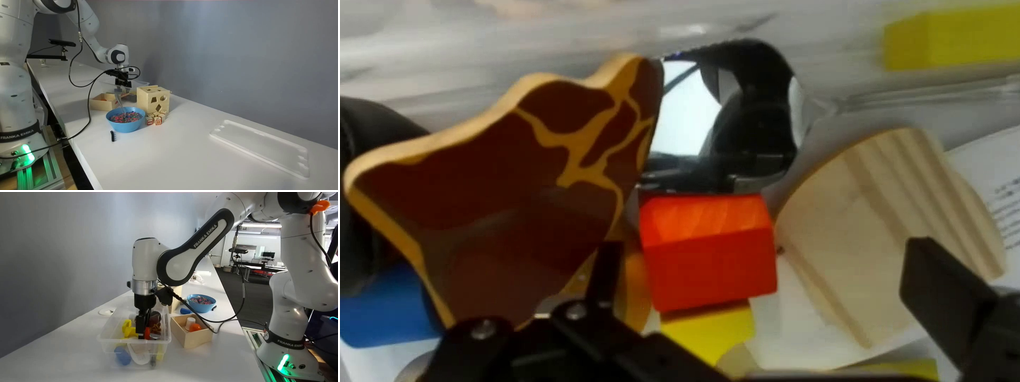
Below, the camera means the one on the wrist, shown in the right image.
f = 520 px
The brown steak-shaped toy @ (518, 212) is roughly 7.6 cm across.
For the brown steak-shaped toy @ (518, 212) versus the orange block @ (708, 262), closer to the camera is the brown steak-shaped toy.
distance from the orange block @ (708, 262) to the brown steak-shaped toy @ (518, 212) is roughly 6.2 cm
